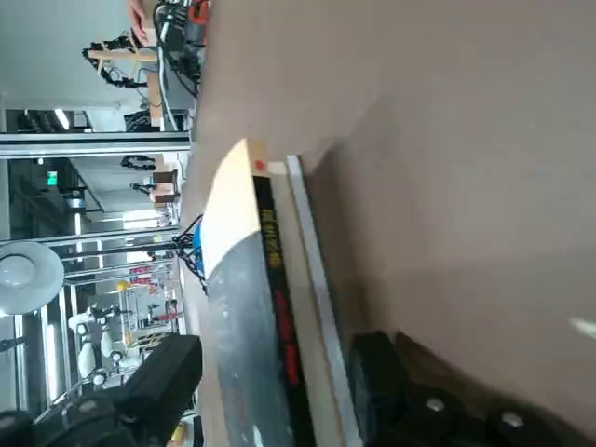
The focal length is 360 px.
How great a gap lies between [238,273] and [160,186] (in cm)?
248.5

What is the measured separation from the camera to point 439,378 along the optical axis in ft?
0.445

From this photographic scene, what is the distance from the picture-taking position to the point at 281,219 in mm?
216

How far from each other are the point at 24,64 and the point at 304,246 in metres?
5.529

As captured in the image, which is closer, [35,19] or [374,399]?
[374,399]

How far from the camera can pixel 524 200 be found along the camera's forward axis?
0.320ft

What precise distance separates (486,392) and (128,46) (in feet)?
6.173

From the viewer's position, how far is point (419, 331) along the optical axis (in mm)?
144

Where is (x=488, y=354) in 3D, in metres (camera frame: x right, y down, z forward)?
(0.060, 0.040, 0.113)

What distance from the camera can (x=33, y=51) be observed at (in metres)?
4.161

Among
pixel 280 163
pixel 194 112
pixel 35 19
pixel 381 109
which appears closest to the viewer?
pixel 381 109

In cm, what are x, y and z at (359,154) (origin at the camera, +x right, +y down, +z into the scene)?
(2.8, -3.5, 17.4)

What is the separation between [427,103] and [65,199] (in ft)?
18.814

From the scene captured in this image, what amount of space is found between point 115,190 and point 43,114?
1389 mm

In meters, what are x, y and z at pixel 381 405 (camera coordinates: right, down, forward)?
(0.022, 0.049, 0.098)

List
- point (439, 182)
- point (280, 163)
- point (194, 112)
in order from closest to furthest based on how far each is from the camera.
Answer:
point (439, 182), point (280, 163), point (194, 112)

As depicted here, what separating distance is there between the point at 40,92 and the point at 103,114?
0.719 meters

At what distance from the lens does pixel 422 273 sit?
0.139 metres

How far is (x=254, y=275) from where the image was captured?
179 mm

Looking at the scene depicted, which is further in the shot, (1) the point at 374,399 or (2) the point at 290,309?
(2) the point at 290,309

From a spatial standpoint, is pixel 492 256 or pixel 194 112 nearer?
pixel 492 256

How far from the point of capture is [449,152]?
0.397 feet

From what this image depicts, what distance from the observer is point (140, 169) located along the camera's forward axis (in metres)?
4.732
